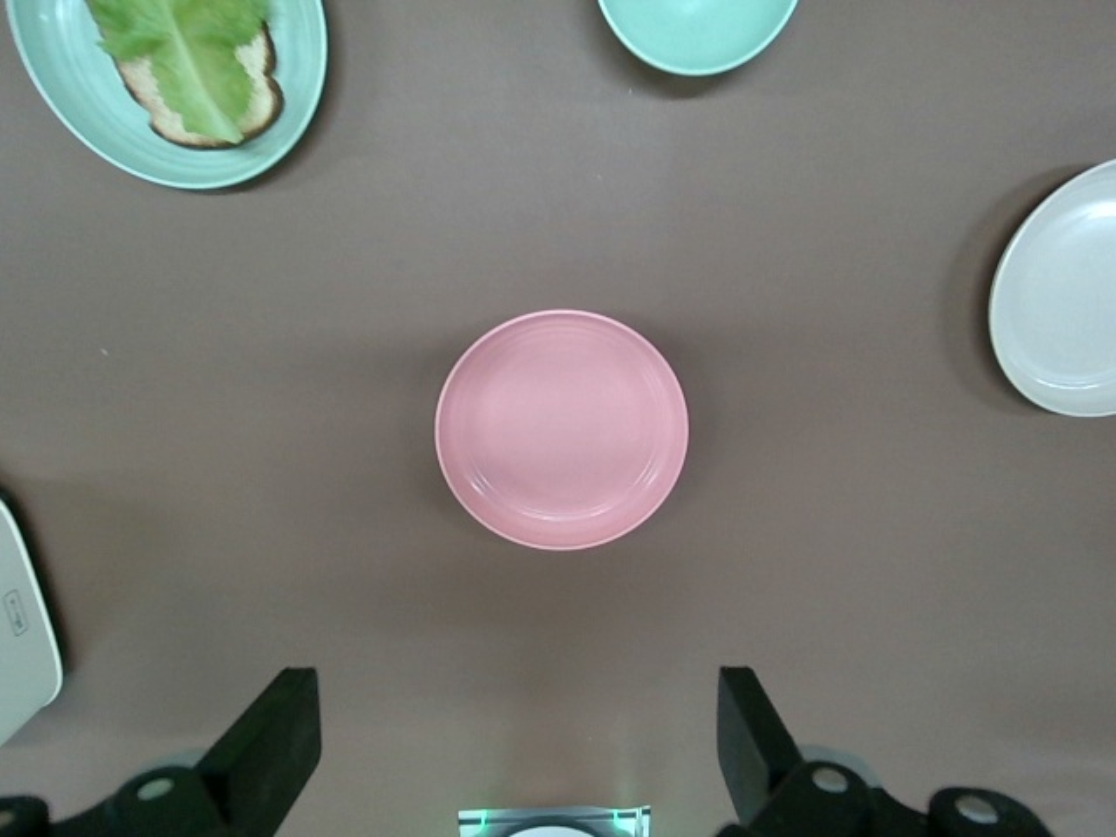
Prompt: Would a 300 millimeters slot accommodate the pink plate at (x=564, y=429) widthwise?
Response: yes

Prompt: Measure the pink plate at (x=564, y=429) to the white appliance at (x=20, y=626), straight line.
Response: ~474 millimeters

